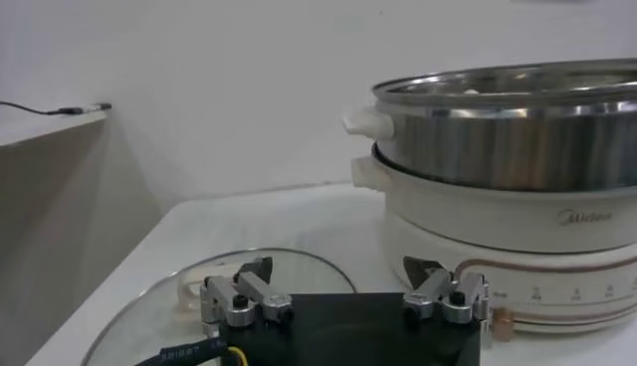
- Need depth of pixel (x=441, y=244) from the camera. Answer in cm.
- about 30.6 centimetres
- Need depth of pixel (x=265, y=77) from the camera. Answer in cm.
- about 62.9 centimetres
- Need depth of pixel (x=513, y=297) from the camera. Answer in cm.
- about 27.9 centimetres
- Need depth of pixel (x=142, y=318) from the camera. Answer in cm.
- about 37.3 centimetres
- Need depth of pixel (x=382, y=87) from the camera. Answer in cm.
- about 40.6 centimetres
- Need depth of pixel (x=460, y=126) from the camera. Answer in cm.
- about 24.9 centimetres
